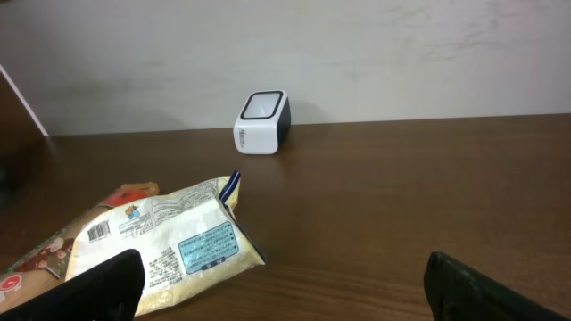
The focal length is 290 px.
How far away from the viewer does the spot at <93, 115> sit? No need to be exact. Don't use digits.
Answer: thirty-three inches
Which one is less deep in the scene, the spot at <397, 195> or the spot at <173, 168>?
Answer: the spot at <397, 195>
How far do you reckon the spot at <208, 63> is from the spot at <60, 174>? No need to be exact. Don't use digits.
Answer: sixteen inches
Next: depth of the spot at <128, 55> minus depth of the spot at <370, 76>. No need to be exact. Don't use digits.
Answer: five inches
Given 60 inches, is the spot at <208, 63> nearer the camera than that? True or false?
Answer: true
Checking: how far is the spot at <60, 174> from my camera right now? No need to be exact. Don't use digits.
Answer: twenty-six inches
